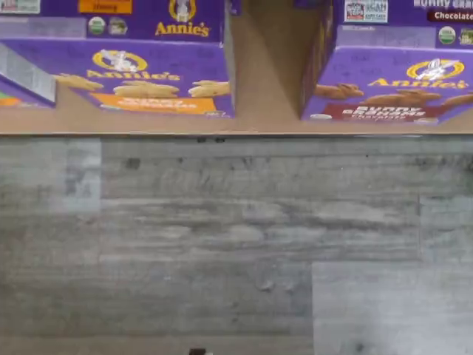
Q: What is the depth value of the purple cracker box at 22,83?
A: The range from the camera to the purple cracker box at 22,83 is 0.395 m.
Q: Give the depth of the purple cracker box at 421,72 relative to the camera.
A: The estimated depth of the purple cracker box at 421,72 from the camera is 0.295 m.
